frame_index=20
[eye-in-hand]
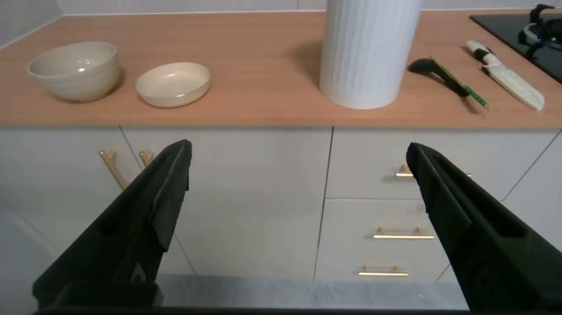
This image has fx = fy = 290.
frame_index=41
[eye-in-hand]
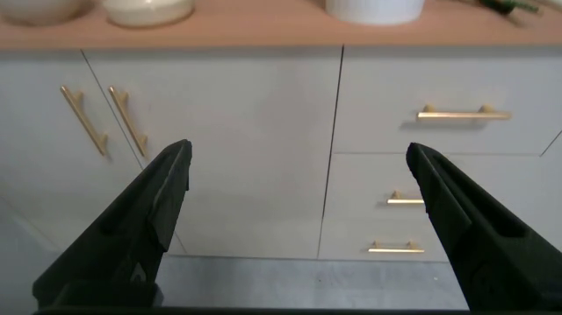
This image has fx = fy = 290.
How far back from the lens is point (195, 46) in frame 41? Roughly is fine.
38 centimeters.
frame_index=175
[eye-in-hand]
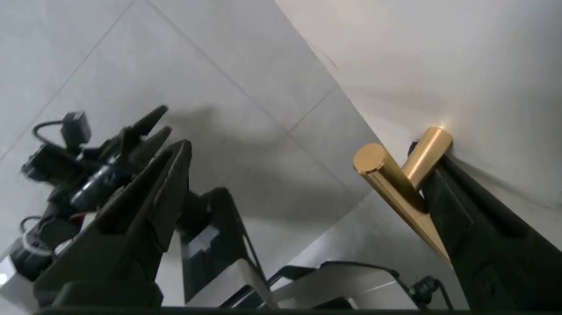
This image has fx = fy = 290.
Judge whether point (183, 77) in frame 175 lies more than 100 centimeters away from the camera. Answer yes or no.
No.
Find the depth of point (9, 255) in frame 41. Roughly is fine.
73 centimeters.
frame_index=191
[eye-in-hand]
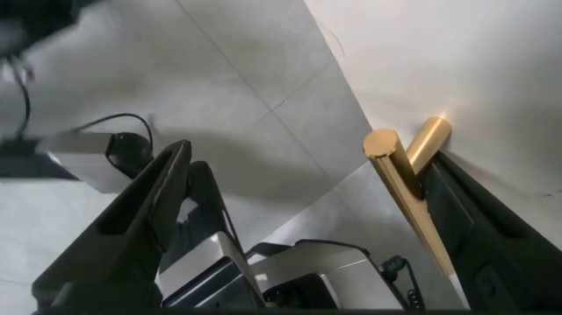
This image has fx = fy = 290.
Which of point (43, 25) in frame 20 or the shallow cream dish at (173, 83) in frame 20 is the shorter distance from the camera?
The shallow cream dish at (173, 83) in frame 20.
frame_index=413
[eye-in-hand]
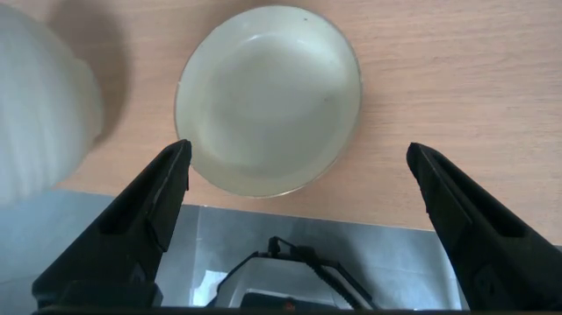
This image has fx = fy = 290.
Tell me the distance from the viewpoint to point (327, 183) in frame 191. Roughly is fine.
98 centimeters.
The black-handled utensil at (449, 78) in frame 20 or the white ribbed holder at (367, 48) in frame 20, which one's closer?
The white ribbed holder.
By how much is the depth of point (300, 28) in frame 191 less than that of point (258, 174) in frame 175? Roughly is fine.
20 centimeters.
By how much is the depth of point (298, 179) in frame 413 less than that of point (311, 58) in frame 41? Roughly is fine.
20 centimeters.
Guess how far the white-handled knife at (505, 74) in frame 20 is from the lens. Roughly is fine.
54 centimeters.
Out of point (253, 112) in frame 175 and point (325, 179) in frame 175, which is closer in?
Point (253, 112) in frame 175.
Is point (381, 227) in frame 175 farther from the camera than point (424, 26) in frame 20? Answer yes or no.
Yes.
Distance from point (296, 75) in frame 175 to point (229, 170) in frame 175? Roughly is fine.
30 centimeters.
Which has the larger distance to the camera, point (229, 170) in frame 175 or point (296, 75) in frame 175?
Point (229, 170) in frame 175.
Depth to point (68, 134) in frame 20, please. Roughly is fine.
51 centimeters.
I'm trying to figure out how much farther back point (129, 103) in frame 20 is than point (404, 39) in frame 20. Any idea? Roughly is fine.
8 centimeters.
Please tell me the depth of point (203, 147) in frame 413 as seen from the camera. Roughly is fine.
24 centimeters.
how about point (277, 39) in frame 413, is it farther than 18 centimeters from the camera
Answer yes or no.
Yes.
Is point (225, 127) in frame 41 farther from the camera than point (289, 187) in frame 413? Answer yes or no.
Yes.
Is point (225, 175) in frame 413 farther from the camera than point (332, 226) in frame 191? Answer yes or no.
No.
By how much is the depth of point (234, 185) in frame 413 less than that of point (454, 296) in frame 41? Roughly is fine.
64 centimeters.
